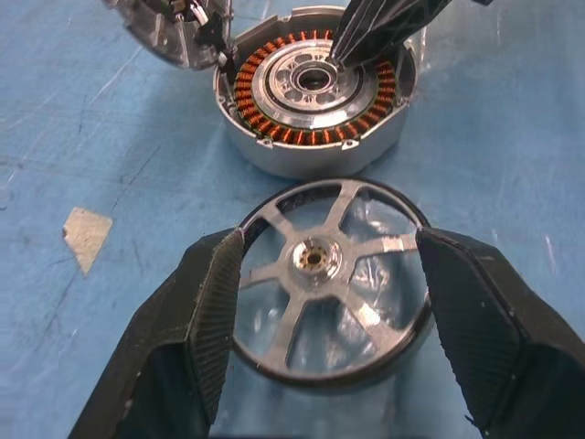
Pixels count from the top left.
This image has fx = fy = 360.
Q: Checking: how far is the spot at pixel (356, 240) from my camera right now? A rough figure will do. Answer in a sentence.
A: The z-distance from the camera to the spot at pixel (356, 240) is 0.15 m.
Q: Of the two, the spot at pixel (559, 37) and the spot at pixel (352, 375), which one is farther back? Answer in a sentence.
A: Measured from the camera, the farther of the spot at pixel (559, 37) and the spot at pixel (352, 375) is the spot at pixel (559, 37).
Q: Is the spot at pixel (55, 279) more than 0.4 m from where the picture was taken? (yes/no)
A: No.
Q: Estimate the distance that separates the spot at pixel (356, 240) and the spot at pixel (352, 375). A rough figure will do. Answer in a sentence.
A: The actual distance between the spot at pixel (356, 240) and the spot at pixel (352, 375) is close to 0.05 m.
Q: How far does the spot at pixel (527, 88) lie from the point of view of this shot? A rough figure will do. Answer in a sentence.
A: The spot at pixel (527, 88) appears at a camera distance of 0.19 m.
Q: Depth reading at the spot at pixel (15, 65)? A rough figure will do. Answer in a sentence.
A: The distance from the camera to the spot at pixel (15, 65) is 0.23 m.
